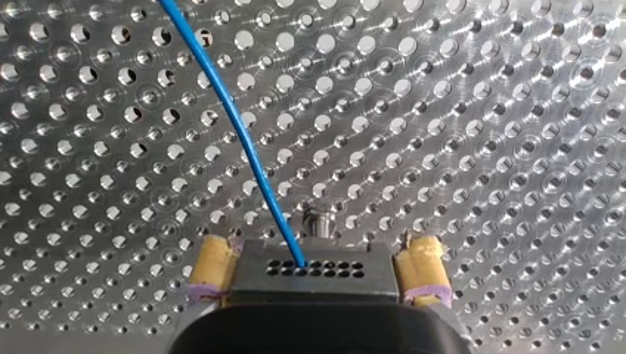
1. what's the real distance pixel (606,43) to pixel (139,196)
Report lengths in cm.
25.8
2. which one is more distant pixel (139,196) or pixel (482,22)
pixel (139,196)
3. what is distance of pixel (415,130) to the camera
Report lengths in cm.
23.8
